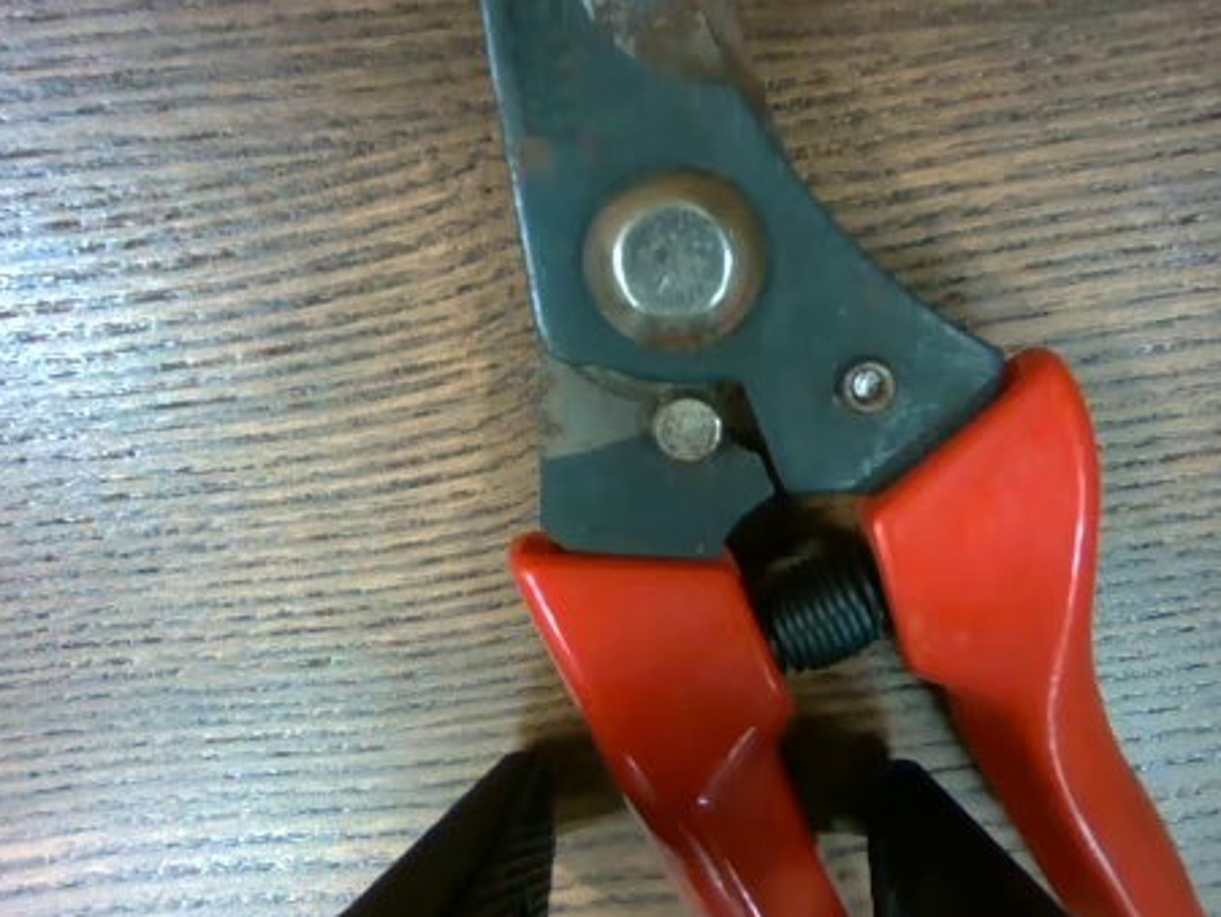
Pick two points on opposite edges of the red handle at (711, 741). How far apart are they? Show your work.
True size ≈ 1.8 cm
Edges: (619, 785), (791, 704)
Size in pixels = sqrt((791 - 619)^2 + (785 - 704)^2) = 190 px
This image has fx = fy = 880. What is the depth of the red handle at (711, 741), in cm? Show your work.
Distance = focal length * true size / size in pixels = 880 * 1.8 / 190 = 8.3 cm
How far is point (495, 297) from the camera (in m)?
0.083
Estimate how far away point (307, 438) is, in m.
0.086
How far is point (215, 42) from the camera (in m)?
0.076
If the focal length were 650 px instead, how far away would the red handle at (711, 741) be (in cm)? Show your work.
Distance = focal length * true size / size in pixels = 650 * 1.8 / 190 = 6.2 cm
